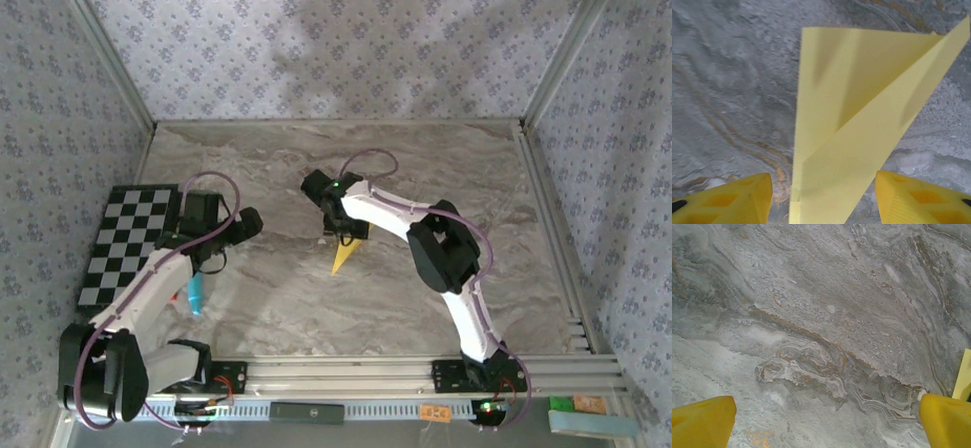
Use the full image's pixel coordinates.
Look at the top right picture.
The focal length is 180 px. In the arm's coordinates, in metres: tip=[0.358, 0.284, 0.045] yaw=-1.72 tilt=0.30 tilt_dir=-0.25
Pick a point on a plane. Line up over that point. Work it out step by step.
Plane: at (859, 140)
Spot straight below the gripper: (822, 162)
Gap right in the picture: about 0.023 m
Gap up in the picture: about 0.014 m
Picture right, in the arm's axes = (cos(yaw), sin(yaw)) = (cos(-1.72), sin(-1.72)) = (-0.149, -0.989)
Picture up, in the arm's axes = (-sin(yaw), cos(yaw)) = (0.989, -0.149)
Move = gap right * picture right + gap up * picture up = 0.023 * (-0.149, -0.989) + 0.014 * (0.989, -0.149) = (0.010, -0.025) m
Target = tip + move = (0.358, 0.284) + (0.010, -0.025) = (0.368, 0.259) m
Distance to move = sqrt(0.010^2 + (-0.025)^2) = 0.027 m
Already lined up (within 0.02 m)? 0.027 >= 0.02, so no
